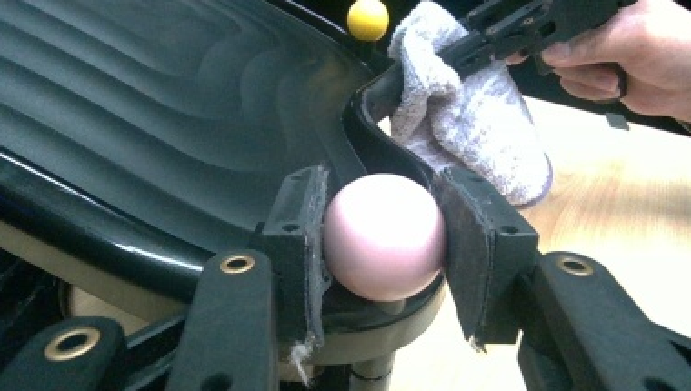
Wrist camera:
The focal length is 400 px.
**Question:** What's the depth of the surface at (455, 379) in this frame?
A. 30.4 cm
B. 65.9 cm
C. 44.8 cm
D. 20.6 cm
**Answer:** D.

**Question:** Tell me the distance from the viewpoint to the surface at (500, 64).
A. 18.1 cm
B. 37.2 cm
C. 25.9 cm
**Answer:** C.

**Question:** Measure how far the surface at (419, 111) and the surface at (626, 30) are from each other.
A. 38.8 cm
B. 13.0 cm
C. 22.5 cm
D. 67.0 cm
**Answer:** B.

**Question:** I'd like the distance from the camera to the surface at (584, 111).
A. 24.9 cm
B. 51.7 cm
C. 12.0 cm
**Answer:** B.

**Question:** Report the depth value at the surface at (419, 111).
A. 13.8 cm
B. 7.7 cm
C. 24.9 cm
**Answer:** C.

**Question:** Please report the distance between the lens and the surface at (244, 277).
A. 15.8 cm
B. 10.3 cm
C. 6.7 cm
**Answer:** C.

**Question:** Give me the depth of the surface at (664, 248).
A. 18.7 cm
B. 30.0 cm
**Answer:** B.

